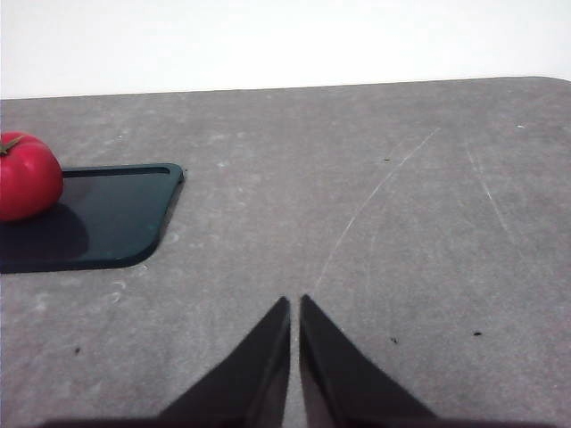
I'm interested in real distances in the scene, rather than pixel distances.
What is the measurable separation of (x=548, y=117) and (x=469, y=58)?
0.18 metres

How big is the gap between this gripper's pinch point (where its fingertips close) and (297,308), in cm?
15.5

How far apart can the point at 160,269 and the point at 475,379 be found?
0.23m

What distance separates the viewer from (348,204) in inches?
14.87

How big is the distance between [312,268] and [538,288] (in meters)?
0.16

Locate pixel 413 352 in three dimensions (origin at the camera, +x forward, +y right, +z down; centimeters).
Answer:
(24.1, 7.2, 8.4)

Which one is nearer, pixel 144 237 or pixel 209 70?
pixel 144 237

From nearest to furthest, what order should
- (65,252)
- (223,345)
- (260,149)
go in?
(223,345) → (65,252) → (260,149)

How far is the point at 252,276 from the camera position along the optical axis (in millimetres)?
301

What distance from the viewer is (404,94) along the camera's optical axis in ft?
2.08

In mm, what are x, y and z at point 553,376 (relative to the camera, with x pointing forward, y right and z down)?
(226, 146, 92)

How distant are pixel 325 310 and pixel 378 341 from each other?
0.132ft

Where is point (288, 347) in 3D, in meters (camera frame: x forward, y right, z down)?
(0.110, -0.001, 0.037)

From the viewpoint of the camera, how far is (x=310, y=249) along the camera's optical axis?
0.33 metres

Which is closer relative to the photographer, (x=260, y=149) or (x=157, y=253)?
(x=157, y=253)

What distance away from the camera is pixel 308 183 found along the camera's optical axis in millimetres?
414

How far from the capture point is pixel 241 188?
40.9cm

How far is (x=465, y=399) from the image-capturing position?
216 millimetres

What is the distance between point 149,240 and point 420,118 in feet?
1.30

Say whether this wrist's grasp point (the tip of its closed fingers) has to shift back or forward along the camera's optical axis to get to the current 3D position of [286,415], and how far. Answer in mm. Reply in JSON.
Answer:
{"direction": "forward", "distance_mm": 90}

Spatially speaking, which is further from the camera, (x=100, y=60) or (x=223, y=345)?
(x=100, y=60)

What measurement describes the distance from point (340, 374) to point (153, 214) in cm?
31.6

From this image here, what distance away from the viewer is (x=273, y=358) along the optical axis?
0.09 m

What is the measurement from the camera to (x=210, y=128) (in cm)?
54.1

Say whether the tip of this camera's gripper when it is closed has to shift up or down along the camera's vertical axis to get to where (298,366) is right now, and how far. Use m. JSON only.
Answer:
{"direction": "down", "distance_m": 0.061}

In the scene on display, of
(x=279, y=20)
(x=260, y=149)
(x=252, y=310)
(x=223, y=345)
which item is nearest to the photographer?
(x=223, y=345)

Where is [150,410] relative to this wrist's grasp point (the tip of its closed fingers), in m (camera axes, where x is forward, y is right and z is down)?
(0.094, -0.077, 0.077)
